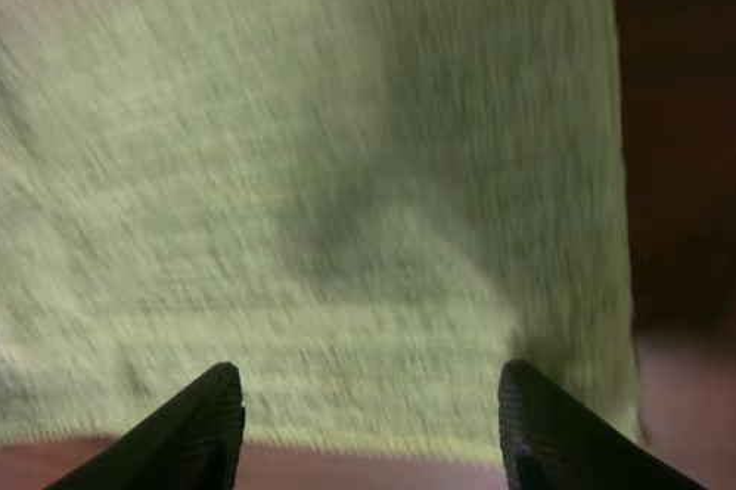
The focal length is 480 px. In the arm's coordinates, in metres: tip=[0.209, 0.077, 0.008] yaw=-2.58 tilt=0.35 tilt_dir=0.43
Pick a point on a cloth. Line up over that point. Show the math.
Cloth: at (261, 163)
Where the gripper would land: (393, 341)
Offset right in the image ≈ -0.032 m
Offset up in the image ≈ 0.040 m
Image right, in the arm's axes = (cos(yaw), sin(yaw)) = (cos(-2.58), sin(-2.58)) = (-0.846, -0.533)
Image up, in the arm's axes = (-sin(yaw), cos(yaw)) = (0.533, -0.846)
Move = offset right × image right + offset up × image up = -0.032 × (-0.846, -0.533) + 0.040 × (0.533, -0.846) = (0.048, -0.017) m
New position = tip + move = (0.209, 0.077) + (0.048, -0.017) = (0.257, 0.060) m
Distance to move = √(0.048² + (-0.017)²) = 0.051 m
Lined up before moving (within 0.02 m)? 0.051 ≥ 0.02, so no
